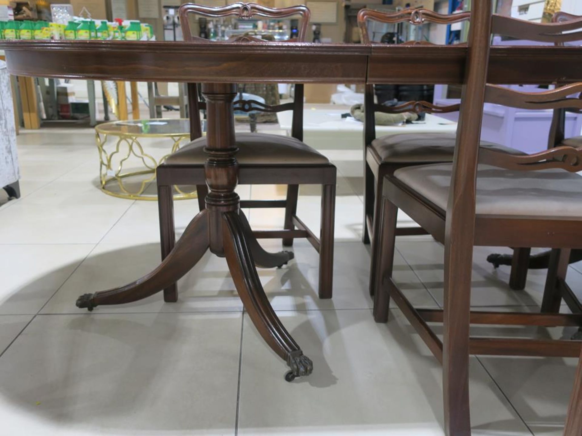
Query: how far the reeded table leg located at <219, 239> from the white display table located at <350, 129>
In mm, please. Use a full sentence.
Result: Between the reeded table leg located at <219, 239> and the white display table located at <350, 129>, the distance is 1297 mm.
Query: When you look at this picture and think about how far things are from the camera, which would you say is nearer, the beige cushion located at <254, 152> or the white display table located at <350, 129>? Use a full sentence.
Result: Between the beige cushion located at <254, 152> and the white display table located at <350, 129>, the one more in the foreground is the beige cushion.
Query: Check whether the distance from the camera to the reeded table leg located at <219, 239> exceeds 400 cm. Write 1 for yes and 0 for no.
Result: 0
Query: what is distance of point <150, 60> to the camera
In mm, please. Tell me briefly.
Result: Measured from the camera, point <150, 60> is 1482 mm away.
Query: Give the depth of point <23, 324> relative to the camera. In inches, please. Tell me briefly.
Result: From the lens, point <23, 324> is about 73.1 in away.
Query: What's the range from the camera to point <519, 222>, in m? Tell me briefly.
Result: The camera sees point <519, 222> at a depth of 1.468 m.
